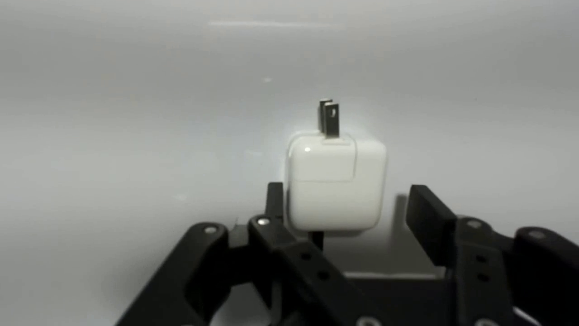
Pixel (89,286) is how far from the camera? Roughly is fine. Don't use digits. One hundred eighty-nine millimetres
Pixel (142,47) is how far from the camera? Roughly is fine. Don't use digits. One hundred fifty-five millimetres
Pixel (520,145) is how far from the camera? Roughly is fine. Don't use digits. One hundred ninety millimetres
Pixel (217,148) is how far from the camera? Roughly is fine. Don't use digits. One hundred seventy-three millimetres
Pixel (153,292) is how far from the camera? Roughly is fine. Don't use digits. Eighty-six millimetres
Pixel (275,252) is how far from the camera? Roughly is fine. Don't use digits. Ninety-eight millimetres
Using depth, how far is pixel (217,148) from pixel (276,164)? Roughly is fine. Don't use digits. Thirty-two millimetres
